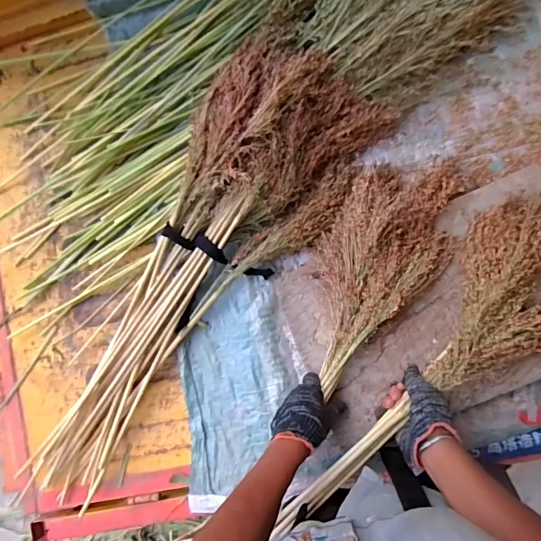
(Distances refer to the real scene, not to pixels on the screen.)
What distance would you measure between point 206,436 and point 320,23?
71.7 centimetres

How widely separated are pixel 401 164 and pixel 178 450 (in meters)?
0.64

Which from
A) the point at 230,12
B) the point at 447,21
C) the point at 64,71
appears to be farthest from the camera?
the point at 64,71

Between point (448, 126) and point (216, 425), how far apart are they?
0.65m

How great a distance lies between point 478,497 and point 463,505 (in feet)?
0.06

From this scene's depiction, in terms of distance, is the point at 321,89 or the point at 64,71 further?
the point at 64,71

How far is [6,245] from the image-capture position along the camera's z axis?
0.86 meters

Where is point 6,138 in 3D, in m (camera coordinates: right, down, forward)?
(-0.514, -0.256, 0.877)

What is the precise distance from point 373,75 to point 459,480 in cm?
60.3

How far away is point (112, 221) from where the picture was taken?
0.79 m

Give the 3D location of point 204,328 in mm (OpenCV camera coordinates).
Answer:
(-115, 104, 748)

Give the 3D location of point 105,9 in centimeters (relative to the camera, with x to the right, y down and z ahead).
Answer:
(-29.8, -47.4, 81.0)

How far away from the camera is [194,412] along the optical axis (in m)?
0.74

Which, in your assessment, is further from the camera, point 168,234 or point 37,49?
point 37,49

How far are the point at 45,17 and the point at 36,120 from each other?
0.19 metres

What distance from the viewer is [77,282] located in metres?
0.81

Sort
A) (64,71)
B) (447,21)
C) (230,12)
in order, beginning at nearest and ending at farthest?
(447,21), (230,12), (64,71)

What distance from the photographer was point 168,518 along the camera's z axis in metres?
0.74

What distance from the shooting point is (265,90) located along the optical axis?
2.150ft

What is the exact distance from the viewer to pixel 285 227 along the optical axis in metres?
0.69

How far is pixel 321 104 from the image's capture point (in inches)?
26.45

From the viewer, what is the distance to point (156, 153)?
79.3 centimetres

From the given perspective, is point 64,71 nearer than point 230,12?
No
